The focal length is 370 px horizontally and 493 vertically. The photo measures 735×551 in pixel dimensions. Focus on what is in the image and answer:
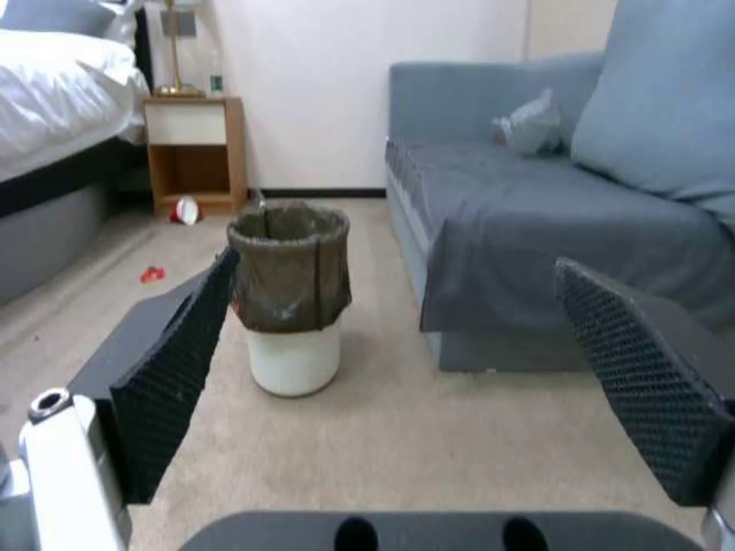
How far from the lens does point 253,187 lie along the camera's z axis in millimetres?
2060

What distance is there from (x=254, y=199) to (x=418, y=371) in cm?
147.5

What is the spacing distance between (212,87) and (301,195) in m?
0.595

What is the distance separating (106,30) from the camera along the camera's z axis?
1.593 m

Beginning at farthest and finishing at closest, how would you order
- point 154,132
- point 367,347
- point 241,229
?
point 154,132, point 367,347, point 241,229

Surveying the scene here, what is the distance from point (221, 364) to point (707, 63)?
1.164 meters

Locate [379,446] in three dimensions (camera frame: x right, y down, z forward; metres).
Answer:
(0.017, 0.219, 0.631)

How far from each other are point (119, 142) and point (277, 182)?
29.34 inches

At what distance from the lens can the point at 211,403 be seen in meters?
0.717

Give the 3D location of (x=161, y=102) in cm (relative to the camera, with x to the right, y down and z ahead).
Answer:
(-91.3, -57.0, 162.3)

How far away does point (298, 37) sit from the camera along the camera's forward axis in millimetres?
1868

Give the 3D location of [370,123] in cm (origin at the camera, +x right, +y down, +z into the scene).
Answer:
(0.9, -61.4, 201.6)

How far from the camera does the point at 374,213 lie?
1.866m

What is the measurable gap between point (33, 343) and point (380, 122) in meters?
1.613

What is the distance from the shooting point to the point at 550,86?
1451 millimetres

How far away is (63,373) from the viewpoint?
31.10 inches

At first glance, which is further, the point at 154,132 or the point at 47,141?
the point at 154,132

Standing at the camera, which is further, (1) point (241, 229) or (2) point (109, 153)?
(2) point (109, 153)

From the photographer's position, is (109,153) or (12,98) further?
(109,153)

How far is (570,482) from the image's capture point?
56.8 cm

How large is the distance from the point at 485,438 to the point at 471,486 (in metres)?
0.097

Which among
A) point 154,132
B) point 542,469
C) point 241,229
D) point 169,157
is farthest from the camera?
point 169,157

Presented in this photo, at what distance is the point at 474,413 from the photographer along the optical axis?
0.700 m
